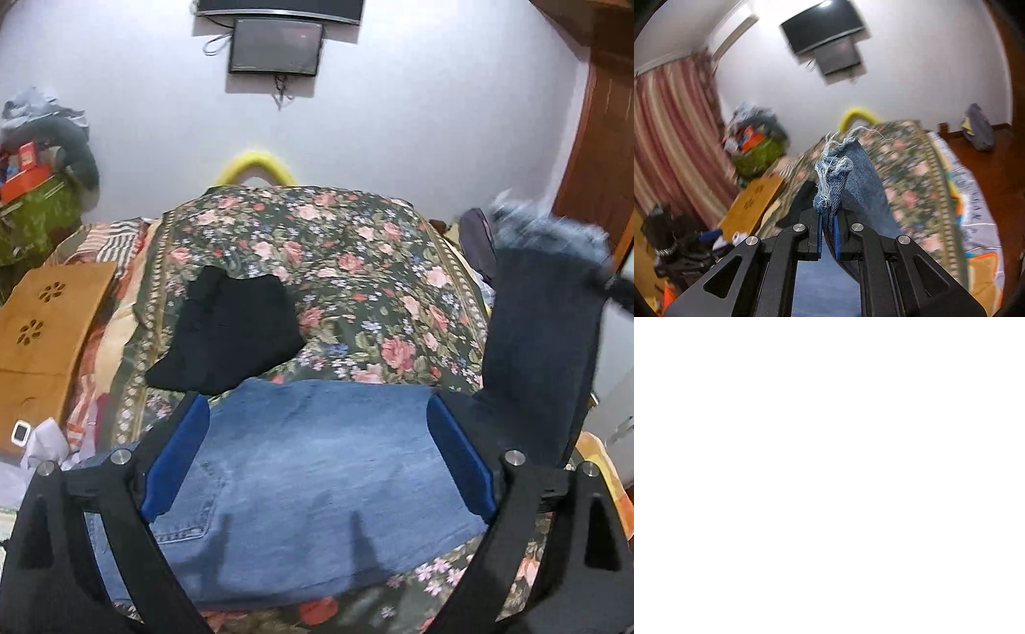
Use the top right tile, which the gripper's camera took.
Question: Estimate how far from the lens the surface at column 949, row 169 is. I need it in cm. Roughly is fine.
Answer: 39

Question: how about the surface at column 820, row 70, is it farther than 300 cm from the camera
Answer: No

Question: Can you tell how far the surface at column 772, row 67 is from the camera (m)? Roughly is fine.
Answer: 1.38

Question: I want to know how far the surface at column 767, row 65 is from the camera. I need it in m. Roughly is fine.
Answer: 1.37

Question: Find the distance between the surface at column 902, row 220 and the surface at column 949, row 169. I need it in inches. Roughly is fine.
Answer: 10

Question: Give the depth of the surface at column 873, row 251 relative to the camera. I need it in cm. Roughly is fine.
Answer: 6

